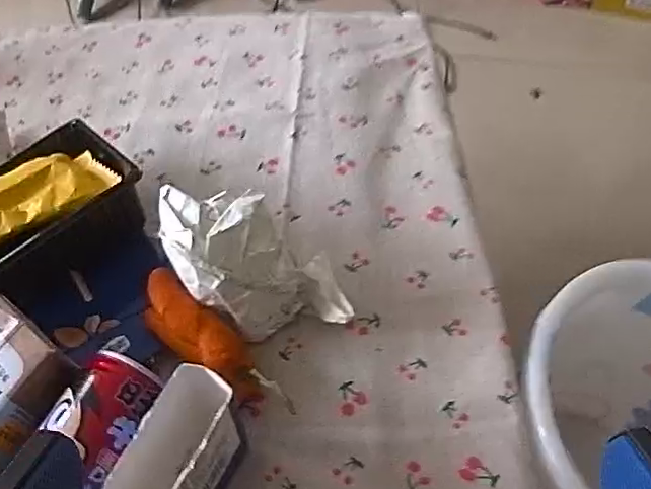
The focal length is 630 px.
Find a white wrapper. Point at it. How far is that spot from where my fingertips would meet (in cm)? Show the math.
Where the fingertips would meet: pixel (349, 430), depth ≈ 12.9 cm
White wrapper: pixel (229, 255), depth ≈ 27.1 cm
Forward = object depth − fingertip depth = 27.1 − 12.9 = 14.2 cm
Right of the fingertips ≈ -5.1 cm
Down from the fingertips ≈ -3.8 cm
Total distance = √(forward² + right² + down²) = √(14.2² + (-5.1)² + (-3.8)²) = 15.6 cm
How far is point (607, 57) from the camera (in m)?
1.02
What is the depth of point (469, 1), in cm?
112.0
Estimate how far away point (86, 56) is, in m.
0.45
